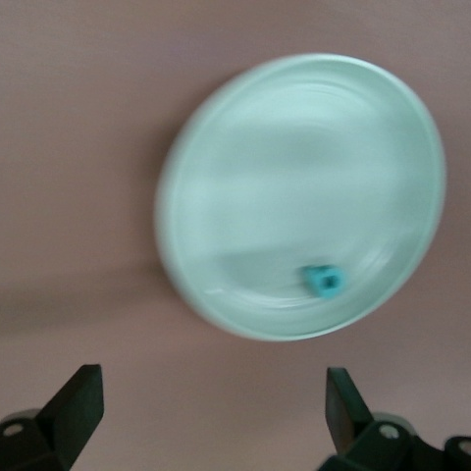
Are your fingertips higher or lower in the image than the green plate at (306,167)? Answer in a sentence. In the image, the fingertips appear lower than the green plate at (306,167).
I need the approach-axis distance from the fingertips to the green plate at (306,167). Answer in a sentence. The green plate at (306,167) lies ahead of the gripper tips, along the gripper axis, by 10.9 centimeters.
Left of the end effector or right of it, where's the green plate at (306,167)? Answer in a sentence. In the photo, the green plate at (306,167) is found to the right of the gripper.
